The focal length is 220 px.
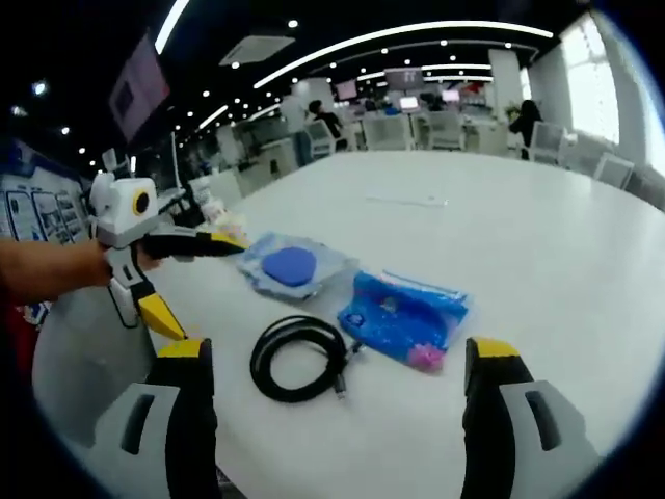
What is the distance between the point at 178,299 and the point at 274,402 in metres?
0.32

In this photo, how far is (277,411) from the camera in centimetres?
16.5

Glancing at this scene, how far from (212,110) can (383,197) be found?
18.780 feet

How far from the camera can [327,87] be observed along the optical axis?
14.830 ft

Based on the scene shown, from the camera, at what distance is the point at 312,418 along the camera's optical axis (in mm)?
156

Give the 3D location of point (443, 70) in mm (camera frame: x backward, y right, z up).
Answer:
(-3538, 2535, 4187)

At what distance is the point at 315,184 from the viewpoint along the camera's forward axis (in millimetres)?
766

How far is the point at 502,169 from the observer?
0.57 metres

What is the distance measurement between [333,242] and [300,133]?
3.52 m

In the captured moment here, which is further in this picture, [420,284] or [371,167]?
[371,167]

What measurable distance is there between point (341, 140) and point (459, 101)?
3573 mm

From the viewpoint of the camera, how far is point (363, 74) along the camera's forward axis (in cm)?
432.1

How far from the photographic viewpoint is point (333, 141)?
2826mm

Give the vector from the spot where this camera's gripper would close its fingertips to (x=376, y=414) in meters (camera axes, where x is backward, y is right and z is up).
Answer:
(-0.022, 0.024, -0.093)

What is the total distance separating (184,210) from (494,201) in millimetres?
2043

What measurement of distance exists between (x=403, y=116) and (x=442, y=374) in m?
2.81

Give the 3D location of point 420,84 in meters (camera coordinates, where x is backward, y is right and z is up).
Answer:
(-2.511, 1.265, 2.441)

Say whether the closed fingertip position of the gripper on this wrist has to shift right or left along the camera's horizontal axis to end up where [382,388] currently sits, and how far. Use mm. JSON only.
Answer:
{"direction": "right", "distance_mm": 31}

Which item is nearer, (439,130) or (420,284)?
(420,284)

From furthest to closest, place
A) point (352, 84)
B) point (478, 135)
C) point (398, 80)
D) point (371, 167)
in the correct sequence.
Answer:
point (352, 84) → point (398, 80) → point (478, 135) → point (371, 167)

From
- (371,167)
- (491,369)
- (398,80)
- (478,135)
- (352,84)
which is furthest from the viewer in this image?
(352,84)

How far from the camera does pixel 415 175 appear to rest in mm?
642

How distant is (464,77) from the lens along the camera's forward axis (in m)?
3.37

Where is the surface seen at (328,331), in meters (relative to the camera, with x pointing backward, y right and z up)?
(-0.232, -0.009, -0.095)

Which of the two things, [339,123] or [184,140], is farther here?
[184,140]

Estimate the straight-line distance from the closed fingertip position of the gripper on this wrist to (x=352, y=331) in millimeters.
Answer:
110

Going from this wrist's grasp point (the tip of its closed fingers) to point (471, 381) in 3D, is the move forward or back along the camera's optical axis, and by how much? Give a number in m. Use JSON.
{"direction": "back", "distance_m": 0.060}
